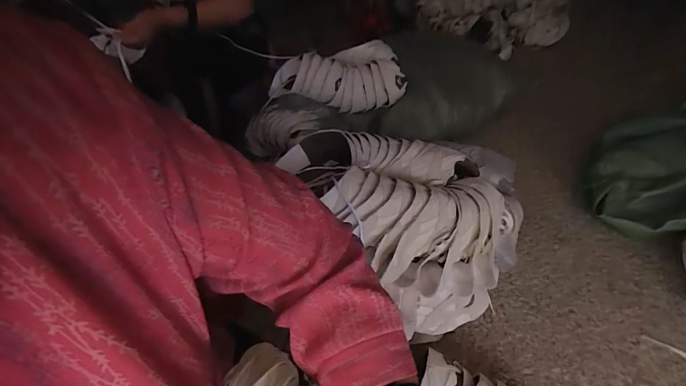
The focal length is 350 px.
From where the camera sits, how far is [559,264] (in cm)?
90.4

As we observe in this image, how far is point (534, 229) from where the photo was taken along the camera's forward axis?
0.969 metres

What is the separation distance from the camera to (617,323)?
793 mm

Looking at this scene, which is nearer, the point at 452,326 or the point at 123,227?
the point at 123,227

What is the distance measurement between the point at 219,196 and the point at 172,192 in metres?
0.029

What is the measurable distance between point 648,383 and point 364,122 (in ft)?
2.829

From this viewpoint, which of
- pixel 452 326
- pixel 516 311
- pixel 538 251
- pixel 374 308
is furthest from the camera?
pixel 538 251

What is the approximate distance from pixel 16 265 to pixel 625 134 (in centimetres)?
135.0

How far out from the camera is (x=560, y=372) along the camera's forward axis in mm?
726

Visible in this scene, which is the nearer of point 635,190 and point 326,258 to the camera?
point 326,258

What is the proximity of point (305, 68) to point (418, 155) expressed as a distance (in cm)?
42.5

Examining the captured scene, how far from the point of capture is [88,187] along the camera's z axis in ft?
0.559

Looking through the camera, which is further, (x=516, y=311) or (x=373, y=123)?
(x=373, y=123)

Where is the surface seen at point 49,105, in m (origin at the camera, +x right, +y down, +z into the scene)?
(-0.129, -0.039, 0.153)

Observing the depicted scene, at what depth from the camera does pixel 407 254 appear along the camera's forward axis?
0.584m

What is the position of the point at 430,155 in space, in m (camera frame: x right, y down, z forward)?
(0.174, -0.075, 0.696)

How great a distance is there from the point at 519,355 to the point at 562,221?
438 mm

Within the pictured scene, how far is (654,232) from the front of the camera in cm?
89.0

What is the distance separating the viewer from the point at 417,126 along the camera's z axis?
1070 mm

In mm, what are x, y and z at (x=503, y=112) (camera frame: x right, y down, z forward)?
(557, -278, 1212)

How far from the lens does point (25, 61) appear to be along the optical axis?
149 mm

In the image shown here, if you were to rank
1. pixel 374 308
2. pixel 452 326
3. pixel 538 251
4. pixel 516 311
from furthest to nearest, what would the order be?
pixel 538 251 > pixel 516 311 > pixel 452 326 > pixel 374 308

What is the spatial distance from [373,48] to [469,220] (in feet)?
1.696
